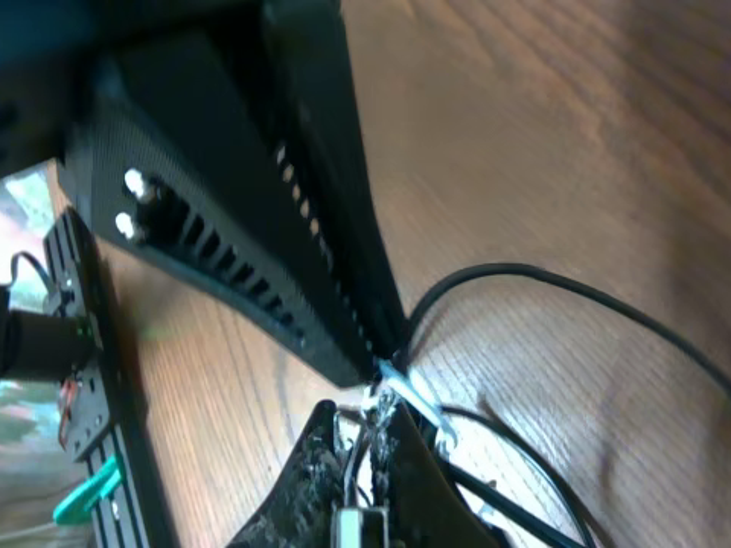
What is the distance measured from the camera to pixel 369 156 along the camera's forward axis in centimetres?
34.4

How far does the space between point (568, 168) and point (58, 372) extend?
1.437ft

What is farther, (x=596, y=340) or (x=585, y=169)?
(x=585, y=169)

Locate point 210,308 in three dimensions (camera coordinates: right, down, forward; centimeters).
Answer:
(-12.8, 2.8, 40.2)

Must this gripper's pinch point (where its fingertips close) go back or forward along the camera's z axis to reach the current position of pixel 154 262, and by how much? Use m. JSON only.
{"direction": "forward", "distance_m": 0.026}

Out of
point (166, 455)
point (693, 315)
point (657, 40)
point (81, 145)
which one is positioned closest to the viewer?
point (81, 145)

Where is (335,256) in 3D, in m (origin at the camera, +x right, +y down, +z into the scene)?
(-0.007, -0.004, 0.113)

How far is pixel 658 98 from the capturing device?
0.808ft

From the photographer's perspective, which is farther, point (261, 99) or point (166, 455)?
point (166, 455)

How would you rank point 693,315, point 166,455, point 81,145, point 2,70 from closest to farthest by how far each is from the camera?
point 2,70, point 81,145, point 693,315, point 166,455

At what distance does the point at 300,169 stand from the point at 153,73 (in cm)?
3.7

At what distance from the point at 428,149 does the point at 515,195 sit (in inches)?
2.71

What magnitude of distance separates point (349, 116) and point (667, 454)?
0.198 m

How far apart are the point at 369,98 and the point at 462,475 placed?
0.258 m

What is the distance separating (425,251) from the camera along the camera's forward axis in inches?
11.79

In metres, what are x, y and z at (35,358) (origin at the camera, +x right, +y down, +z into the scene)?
(-0.282, 0.072, 0.409)

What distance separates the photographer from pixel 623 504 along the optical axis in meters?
0.213

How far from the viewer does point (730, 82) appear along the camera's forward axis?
0.756ft

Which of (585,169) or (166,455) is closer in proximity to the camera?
(585,169)

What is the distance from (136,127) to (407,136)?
26.9cm

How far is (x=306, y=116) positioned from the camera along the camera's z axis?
3.84 inches

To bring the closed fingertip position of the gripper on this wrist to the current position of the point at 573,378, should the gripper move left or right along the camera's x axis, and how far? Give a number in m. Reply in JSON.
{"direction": "right", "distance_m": 0.102}

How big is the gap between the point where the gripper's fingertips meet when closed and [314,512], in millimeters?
32

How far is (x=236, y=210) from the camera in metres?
0.087

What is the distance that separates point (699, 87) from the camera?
237 millimetres

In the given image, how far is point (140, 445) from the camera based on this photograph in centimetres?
40.3

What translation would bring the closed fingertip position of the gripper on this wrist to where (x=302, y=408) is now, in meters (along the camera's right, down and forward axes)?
(-0.038, 0.054, 0.228)
